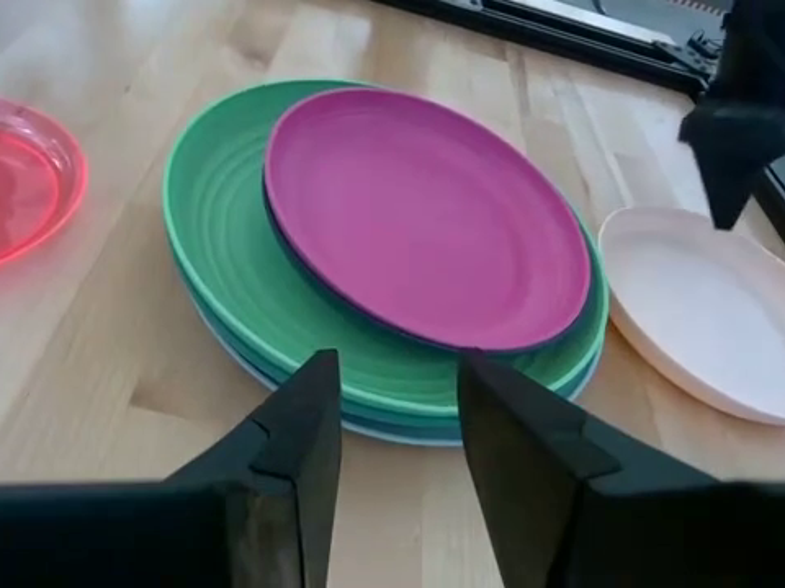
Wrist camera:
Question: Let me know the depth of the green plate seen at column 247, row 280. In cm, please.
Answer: 25.9

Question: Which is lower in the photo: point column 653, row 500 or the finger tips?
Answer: point column 653, row 500

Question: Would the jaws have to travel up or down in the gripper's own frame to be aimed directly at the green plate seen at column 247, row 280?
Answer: down

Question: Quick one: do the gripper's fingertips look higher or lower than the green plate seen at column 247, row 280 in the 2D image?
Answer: lower

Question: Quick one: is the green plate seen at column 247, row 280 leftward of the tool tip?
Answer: yes

